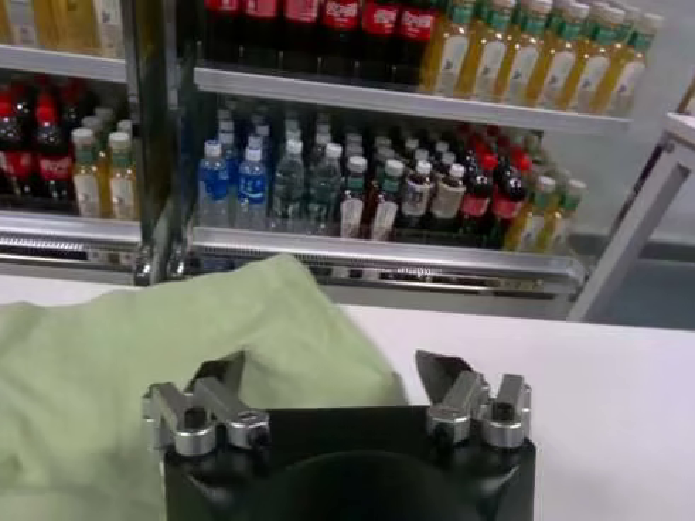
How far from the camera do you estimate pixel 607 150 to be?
104.9 centimetres

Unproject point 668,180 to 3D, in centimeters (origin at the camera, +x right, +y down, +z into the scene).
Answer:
(55.9, -13.9, 83.6)

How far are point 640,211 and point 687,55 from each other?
28.3 cm

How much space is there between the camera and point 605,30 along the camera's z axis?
2.912 ft

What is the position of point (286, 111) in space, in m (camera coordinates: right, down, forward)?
(-0.124, -0.300, 0.928)

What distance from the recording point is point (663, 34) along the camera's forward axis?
2.972 ft

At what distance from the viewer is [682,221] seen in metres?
1.990

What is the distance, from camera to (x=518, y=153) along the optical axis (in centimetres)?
99.7

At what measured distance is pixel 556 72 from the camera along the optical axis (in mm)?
906

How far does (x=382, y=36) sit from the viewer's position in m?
0.826

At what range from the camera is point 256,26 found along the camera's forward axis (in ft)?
2.630

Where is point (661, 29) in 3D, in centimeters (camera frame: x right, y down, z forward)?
(59.2, -43.7, 90.5)

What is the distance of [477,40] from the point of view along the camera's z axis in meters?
0.863
